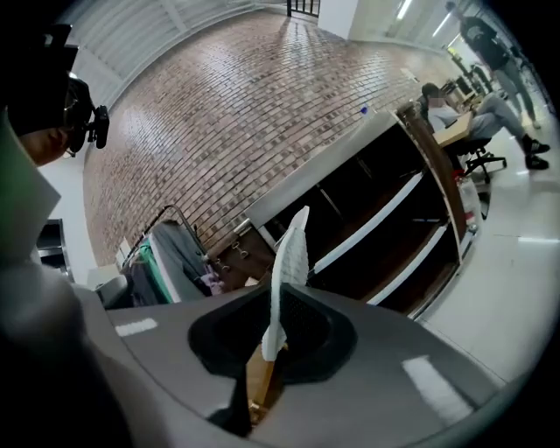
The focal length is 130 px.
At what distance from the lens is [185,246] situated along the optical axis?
66.6cm

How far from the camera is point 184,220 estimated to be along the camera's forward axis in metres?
0.69

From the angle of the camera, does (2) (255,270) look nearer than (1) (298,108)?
Yes

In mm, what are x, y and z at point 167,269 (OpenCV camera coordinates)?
(-507, 224, 471)

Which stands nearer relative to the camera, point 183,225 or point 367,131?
point 367,131

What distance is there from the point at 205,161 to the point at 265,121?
57.0cm

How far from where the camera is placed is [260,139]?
0.90m

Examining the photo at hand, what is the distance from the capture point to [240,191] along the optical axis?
905 millimetres

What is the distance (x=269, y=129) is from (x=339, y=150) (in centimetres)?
72.2

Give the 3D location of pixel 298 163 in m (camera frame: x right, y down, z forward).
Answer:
(0.133, -0.398, 0.888)

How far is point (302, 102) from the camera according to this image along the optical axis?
879mm

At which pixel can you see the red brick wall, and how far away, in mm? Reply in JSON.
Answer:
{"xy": [262, 105], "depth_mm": 893}

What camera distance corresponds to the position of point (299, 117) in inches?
34.76

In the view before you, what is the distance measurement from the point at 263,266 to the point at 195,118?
1390 millimetres

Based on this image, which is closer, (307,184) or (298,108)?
(307,184)

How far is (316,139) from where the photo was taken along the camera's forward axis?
88.1 cm

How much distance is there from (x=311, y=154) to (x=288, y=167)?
20.1 centimetres

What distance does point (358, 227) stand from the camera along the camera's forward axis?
0.48 m
